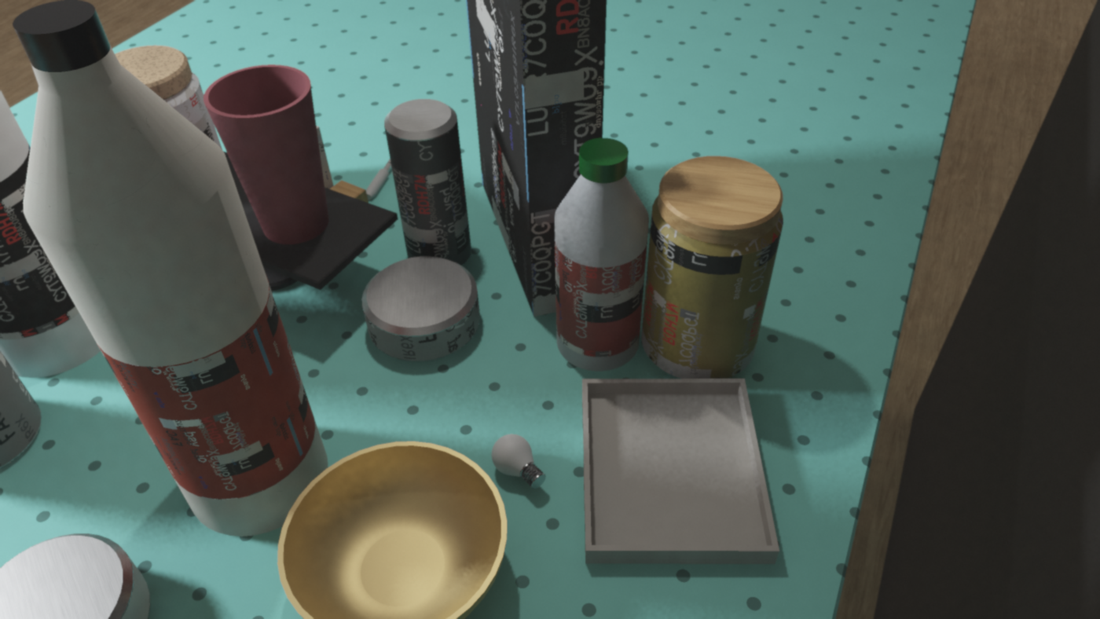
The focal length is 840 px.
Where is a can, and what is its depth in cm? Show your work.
Position in the image: (429, 179)
Endpoints: (418, 99), (435, 256)
Size in pixels = √((435 - 418)² + (256 - 99)²) = 158 px
True size ≈ 12.1 cm
Distance = focal length × true size / size in pixels = 840 × 12.1 / 158 = 64.3 cm
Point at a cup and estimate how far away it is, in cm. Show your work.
Position in the image: (273, 147)
Endpoints: (246, 67), (321, 232)
Size in pixels = √((321 - 246)² + (232 - 67)²) = 181 px
True size ≈ 12.3 cm
Distance = focal length × true size / size in pixels = 840 × 12.3 / 181 = 57.1 cm
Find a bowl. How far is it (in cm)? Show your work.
Position in the image: (394, 536)
Endpoints: (282, 530), (506, 530)
Size in pixels = 506 - 282 = 224 px
True size ≈ 12.6 cm
Distance = focal length × true size / size in pixels = 840 × 12.6 / 224 = 47.2 cm
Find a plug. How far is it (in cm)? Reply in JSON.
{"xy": [379, 181], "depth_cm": 76.4}
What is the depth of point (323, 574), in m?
0.483
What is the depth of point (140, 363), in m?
0.406
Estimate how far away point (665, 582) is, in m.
0.488
